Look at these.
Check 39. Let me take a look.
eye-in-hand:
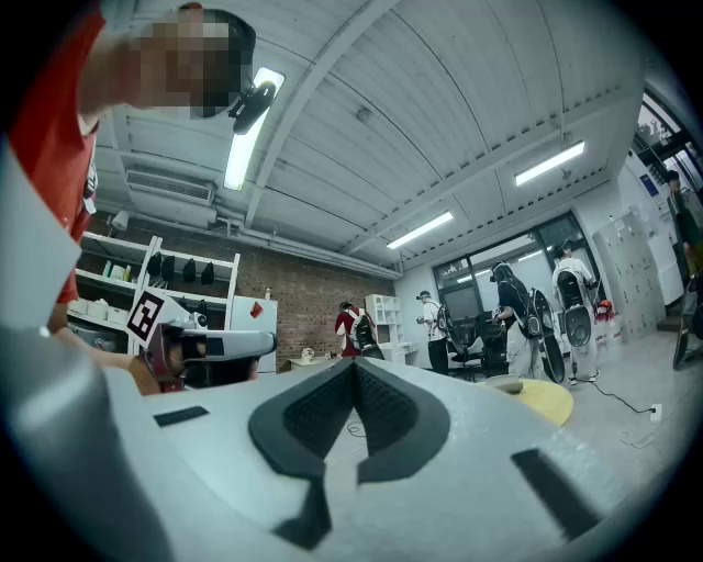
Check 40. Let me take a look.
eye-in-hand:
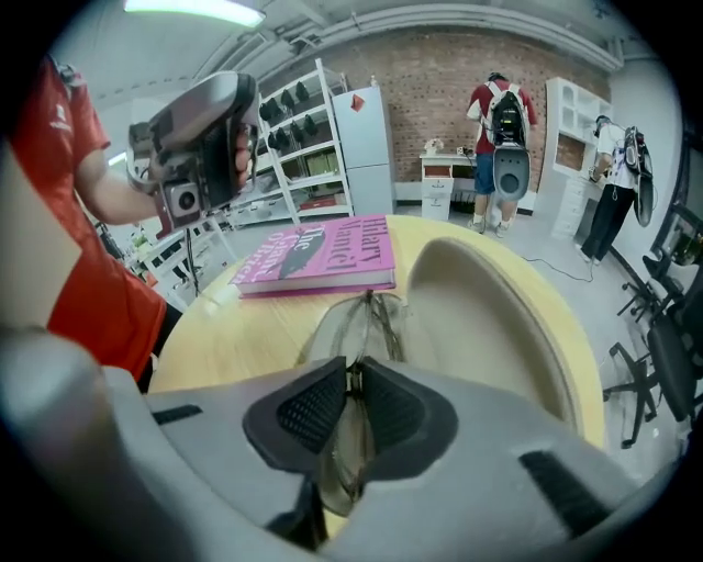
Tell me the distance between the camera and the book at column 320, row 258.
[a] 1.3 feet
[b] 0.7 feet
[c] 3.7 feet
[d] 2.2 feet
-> [b] 0.7 feet
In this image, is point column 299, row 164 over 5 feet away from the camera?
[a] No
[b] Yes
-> [b] Yes
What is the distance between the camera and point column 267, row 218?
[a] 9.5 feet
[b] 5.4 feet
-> [a] 9.5 feet
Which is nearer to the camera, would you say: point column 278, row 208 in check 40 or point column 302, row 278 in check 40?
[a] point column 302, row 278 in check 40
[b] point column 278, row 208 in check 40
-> [a] point column 302, row 278 in check 40
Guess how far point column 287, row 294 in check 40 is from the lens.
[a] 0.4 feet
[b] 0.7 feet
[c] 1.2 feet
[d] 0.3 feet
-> [b] 0.7 feet
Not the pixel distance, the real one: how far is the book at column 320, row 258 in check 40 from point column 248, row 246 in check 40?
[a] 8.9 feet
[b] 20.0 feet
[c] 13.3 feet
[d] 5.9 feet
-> [a] 8.9 feet
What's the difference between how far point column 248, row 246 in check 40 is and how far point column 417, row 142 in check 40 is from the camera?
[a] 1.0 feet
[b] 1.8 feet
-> [b] 1.8 feet
